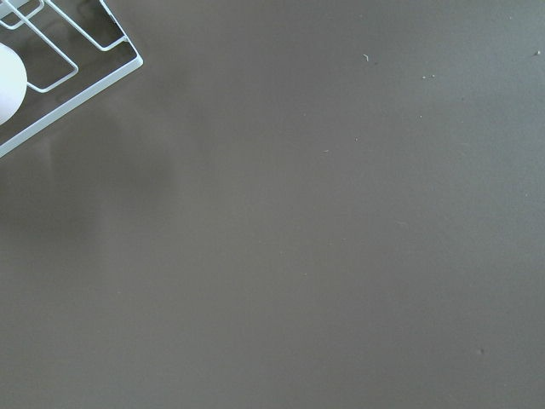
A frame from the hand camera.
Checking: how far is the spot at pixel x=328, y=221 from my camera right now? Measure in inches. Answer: 15.0 inches
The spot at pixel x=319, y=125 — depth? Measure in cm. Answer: 39.3 centimetres
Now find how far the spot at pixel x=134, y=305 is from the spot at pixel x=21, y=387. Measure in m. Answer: 0.126 metres
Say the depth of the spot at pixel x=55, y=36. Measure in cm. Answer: 40.3 centimetres
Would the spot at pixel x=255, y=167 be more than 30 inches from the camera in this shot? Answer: no
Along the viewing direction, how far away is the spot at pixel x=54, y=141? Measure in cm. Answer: 39.1 centimetres
